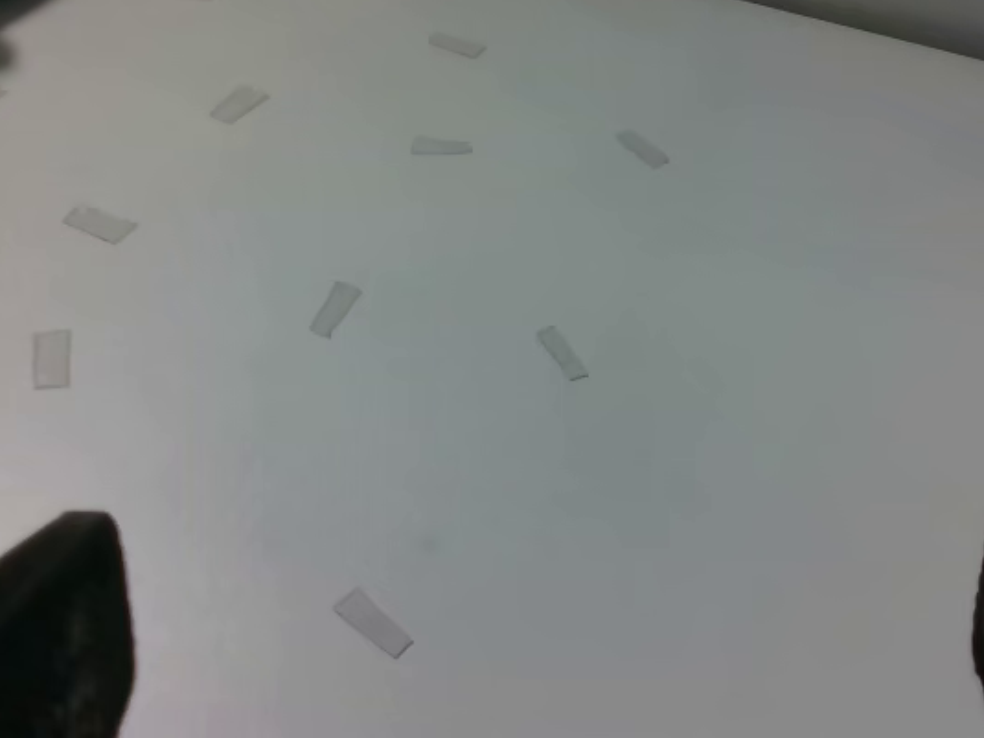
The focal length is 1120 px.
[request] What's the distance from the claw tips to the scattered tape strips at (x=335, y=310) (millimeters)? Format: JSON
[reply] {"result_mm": 389}
